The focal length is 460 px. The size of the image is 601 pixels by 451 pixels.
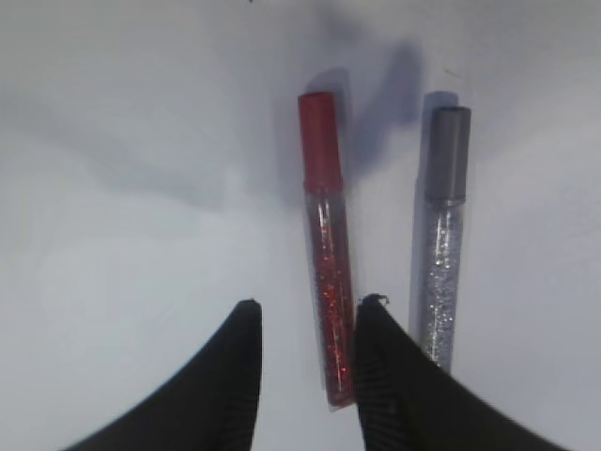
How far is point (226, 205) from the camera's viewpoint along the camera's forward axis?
17.0 cm

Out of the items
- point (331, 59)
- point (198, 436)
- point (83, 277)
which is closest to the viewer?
point (198, 436)

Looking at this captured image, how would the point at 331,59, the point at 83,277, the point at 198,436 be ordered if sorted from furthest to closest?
the point at 83,277
the point at 331,59
the point at 198,436

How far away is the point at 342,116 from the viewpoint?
16.0 centimetres

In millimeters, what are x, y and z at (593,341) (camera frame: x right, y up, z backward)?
(123, -55, -196)

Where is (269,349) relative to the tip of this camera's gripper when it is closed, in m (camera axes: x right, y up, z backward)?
(-0.015, -0.027, -0.073)

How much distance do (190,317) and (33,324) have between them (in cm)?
6.2

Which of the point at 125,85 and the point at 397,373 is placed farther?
the point at 125,85

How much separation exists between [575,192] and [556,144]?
0.021m

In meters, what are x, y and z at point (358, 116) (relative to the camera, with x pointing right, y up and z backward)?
(0.020, 0.032, -0.161)

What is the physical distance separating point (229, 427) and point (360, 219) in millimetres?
108

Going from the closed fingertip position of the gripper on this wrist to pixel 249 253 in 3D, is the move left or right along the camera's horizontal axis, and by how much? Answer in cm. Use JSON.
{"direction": "left", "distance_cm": 2.2}

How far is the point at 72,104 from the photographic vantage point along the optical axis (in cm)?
15.6

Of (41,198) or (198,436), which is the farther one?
(41,198)

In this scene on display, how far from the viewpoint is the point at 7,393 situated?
0.197 metres

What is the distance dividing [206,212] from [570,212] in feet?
0.448

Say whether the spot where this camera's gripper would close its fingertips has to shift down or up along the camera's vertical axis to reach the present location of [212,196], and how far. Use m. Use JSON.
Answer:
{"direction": "up", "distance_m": 0.037}

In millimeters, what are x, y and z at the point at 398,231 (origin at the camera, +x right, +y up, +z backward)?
(37, -8, -176)

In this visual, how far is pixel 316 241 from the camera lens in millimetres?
168

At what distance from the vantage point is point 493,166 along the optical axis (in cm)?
16.8

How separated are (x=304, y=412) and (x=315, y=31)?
0.157 metres

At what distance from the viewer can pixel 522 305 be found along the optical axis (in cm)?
18.9

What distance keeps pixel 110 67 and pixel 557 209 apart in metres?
0.167

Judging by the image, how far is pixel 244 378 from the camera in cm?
9.1

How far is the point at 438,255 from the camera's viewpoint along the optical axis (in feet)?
0.555

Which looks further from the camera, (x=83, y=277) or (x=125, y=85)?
(x=83, y=277)

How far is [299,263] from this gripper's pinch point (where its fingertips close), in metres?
0.060
